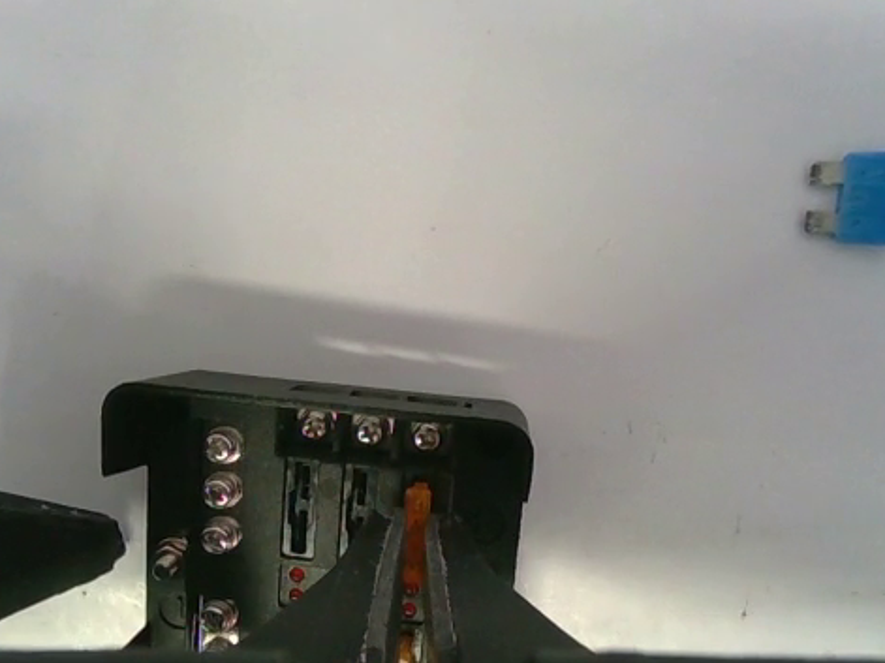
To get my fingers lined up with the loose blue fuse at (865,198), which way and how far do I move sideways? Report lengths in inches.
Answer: 3.7 in right
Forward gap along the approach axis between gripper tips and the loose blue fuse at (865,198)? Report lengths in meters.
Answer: About 0.052 m
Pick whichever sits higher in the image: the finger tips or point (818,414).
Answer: Point (818,414)
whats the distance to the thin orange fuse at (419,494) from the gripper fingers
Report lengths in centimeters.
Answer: About 0.8 cm
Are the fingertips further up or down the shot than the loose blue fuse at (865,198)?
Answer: Down
